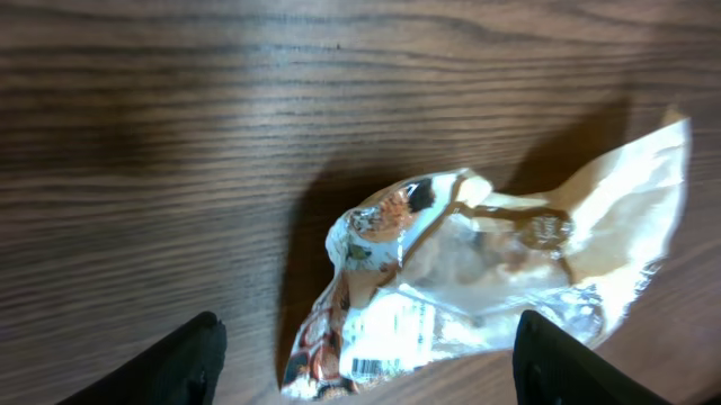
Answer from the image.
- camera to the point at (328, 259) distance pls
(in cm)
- ~16.6 cm
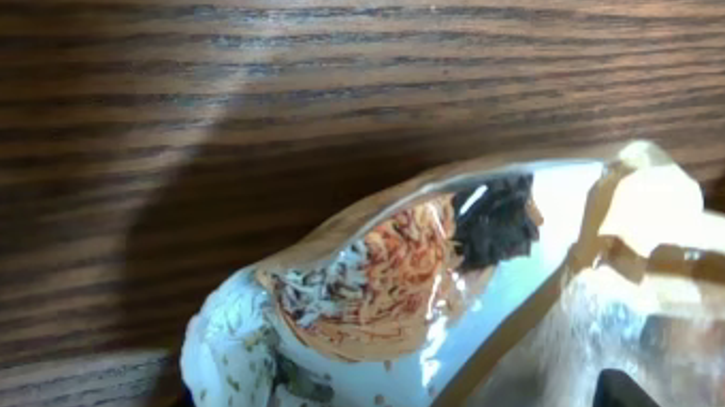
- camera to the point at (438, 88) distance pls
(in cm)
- ~10.7 cm
